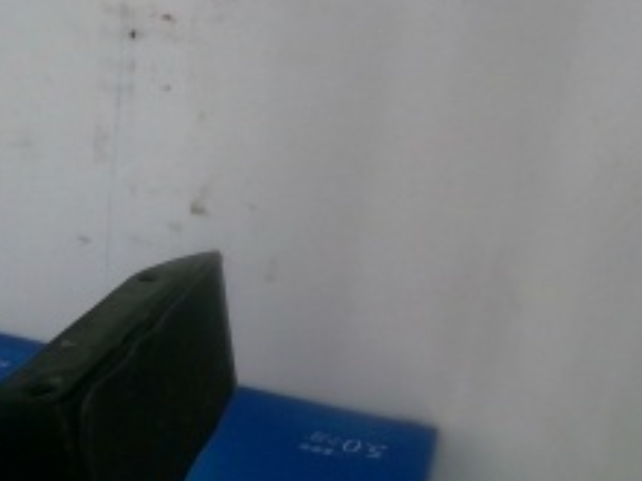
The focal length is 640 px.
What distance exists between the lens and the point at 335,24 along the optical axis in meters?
0.255

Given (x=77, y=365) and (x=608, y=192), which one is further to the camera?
(x=608, y=192)

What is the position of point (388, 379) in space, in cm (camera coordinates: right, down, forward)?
(3.1, 6.2, 28.4)

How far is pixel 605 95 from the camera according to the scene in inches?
9.08

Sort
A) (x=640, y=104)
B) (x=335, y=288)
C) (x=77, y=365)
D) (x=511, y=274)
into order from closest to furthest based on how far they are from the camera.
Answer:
(x=77, y=365), (x=640, y=104), (x=511, y=274), (x=335, y=288)

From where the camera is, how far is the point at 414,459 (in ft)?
0.847

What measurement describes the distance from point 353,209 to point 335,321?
0.051 meters

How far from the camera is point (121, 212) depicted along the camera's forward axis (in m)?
0.301

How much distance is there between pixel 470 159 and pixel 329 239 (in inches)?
2.71

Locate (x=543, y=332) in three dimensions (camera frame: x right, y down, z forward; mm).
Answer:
(94, 39, 259)

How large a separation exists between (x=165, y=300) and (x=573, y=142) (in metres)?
0.198

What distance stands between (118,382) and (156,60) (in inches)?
9.04

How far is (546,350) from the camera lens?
26.0 centimetres

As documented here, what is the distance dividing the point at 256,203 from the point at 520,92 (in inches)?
4.72

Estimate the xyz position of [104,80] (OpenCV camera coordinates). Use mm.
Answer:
(-89, -67, 288)

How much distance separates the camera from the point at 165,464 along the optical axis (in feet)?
0.275

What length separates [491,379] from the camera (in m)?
0.270

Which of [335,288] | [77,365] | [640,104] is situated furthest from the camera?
[335,288]

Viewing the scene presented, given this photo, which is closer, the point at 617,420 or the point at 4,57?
the point at 617,420

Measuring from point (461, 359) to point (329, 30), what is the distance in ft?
0.484

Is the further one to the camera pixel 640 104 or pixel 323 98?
pixel 323 98

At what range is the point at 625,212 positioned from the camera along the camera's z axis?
0.781 feet

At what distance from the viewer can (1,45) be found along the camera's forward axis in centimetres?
29.8
